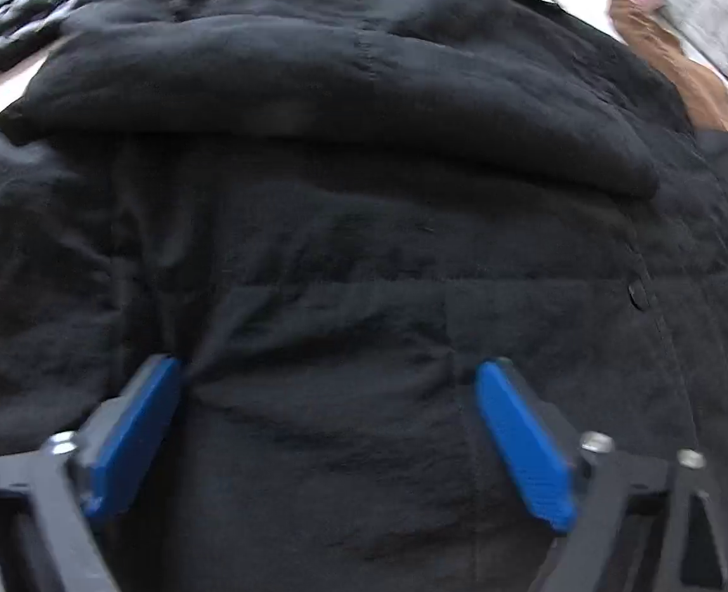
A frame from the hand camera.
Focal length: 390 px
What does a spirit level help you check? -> Whether a surface is level
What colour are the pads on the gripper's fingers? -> The pads on the gripper's fingers are blue.
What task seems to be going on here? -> Handling clothing
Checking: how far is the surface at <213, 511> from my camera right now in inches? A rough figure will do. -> approximately 4 inches
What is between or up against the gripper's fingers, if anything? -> Dark fabric, not clearly gripped
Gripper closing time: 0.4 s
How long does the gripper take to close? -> The gripper takes 0.4 s to close.
